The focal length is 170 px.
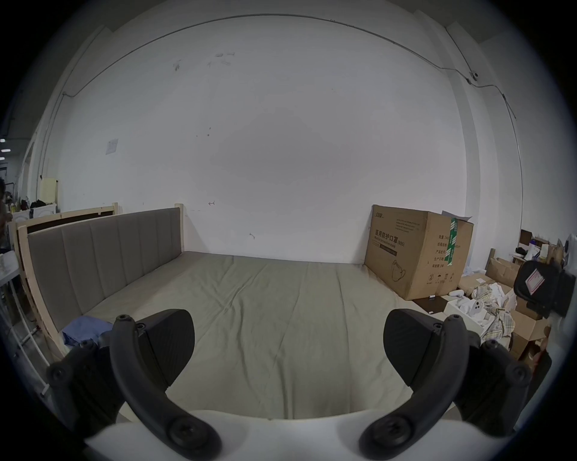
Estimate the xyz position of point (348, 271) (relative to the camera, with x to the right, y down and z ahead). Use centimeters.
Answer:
(42.6, 28.6, 114.6)

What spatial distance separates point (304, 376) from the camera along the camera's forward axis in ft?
1.14

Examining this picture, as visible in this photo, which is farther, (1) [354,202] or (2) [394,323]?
(1) [354,202]

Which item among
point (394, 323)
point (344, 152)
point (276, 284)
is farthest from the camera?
point (344, 152)

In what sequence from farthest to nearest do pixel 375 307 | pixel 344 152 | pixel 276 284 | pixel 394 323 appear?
1. pixel 344 152
2. pixel 276 284
3. pixel 375 307
4. pixel 394 323

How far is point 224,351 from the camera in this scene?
15.88 inches

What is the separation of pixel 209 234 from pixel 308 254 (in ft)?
2.60

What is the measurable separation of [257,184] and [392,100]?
4.882 ft

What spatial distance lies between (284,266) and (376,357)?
835 millimetres

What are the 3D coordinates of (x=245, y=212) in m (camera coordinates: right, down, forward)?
(-0.321, -0.141, 1.232)

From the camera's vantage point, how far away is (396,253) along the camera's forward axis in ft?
3.01

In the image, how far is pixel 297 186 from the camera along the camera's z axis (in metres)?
1.22

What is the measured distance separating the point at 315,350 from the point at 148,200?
1.60m

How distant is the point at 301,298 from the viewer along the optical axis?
2.526 feet

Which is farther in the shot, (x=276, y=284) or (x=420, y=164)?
(x=420, y=164)

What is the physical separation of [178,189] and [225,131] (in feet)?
1.94

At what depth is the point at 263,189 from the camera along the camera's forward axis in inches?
47.66

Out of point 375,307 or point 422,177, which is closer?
point 375,307

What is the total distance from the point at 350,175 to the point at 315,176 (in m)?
0.28

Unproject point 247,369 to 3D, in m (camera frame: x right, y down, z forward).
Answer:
(-0.110, 0.373, 0.352)

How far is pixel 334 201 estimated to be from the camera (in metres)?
1.25

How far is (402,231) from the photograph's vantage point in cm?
87.7

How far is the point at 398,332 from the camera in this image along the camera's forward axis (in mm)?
66
